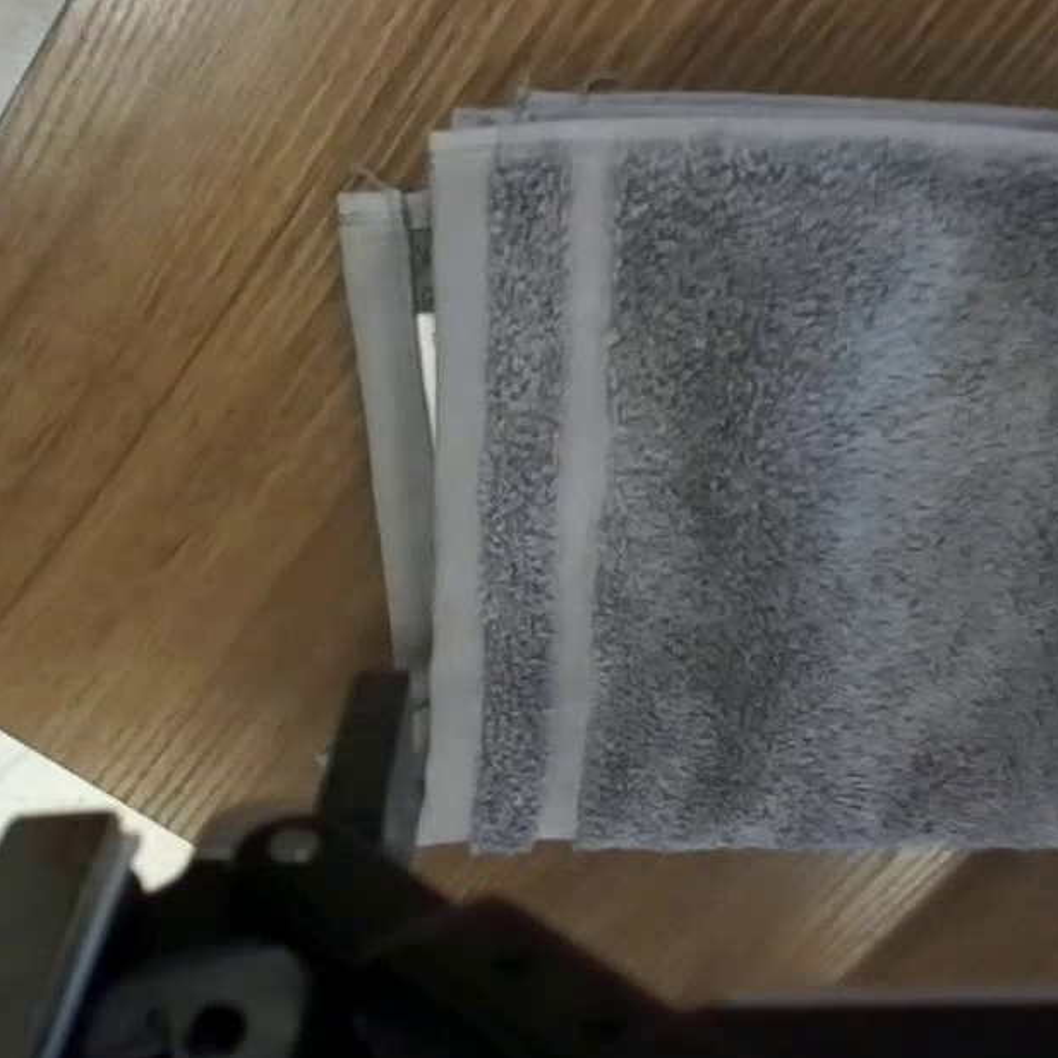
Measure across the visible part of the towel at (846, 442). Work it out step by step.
Physical size ≈ 17.5 cm
Opposite edges: (839, 845), (852, 101)
Size in pixels = √((852 - 839)² + (845 - 101)²) = 744 px
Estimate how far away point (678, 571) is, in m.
0.29
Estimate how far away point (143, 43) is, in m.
0.27
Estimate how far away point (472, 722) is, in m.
0.31
